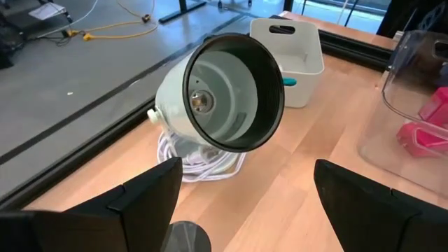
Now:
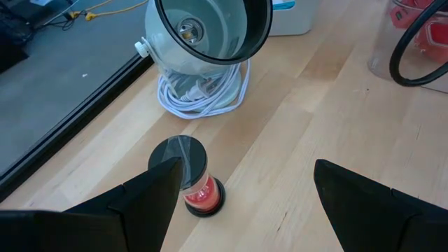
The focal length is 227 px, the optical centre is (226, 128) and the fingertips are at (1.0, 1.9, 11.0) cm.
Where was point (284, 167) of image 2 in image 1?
[278, 247]
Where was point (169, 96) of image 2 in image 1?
[168, 156]
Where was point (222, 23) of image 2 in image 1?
[231, 95]
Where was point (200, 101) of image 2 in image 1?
[199, 166]
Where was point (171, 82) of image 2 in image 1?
[172, 142]
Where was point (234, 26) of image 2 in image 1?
[242, 102]
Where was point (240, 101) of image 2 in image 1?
[238, 169]
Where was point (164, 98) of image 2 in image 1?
[163, 157]
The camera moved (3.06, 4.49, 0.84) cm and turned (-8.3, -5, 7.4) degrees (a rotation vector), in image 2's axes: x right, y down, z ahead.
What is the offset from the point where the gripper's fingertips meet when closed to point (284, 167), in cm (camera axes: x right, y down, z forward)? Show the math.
In image 1: (278, 247)
Lens distortion: small
Without the rotation = (278, 247) rotated by (8.3, 5, -7.4) degrees = (308, 202)
Disparity in y = 202 - 167 = 35 px
Pixels from centre = 202 - 128 = 74 px
Depth = (focal length * move down - pixels from centre * move ahead) / disparity = (227 * 4.49 - 74 * 0.84) / 35 = (1019.23 - 62.16) / 35 = 957.07 / 35 = 27.3 cm
Right of the camera = (x - centre x) * depth / focal length = (284 - 226) * 27.3 / 227 = 7.0 cm
Down from the camera = (y - centre y) * depth / focal length = (167 - 128) * 27.3 / 227 = 4.7 cm
From the fingertips = (right, down, depth) - fingertips = (7.0, 4.7, 27.3) - (1.0, 1.9, 11.0) = (6.0, 2.8, 16.3) cm
Would closing now pinch that exact spot? no
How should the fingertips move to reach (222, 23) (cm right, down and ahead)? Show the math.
In image 1: (231, 95)
Lens distortion: small
Without the rotation = (231, 95) rotated by (8.3, 5, -7.4) degrees = (245, 59)
Disparity in y = 59 - 23 = 36 px
Pixels from centre = 59 - 128 = -69 px
Depth = (focal length * move down - pixels from centre * move ahead) / disparity = (227 * 4.49 - (-69) * 0.84) / 36 = (1019.23 - (-57.96)) / 36 = 1077.19 / 36 = 29.9 cm
Right of the camera = (x - centre x) * depth / focal length = (222 - 226) * 29.9 / 227 = -0.5 cm
Down from the camera = (y - centre y) * depth / focal length = (23 - 128) * 29.9 / 227 = -13.8 cm
From the fingertips = (right, down, depth) - fingertips = (-0.5, -13.8, 29.9) - (1.0, 1.9, 11.0) = (-1.5, -15.7, 18.9) cm
Would closing now pinch that exact spot? no
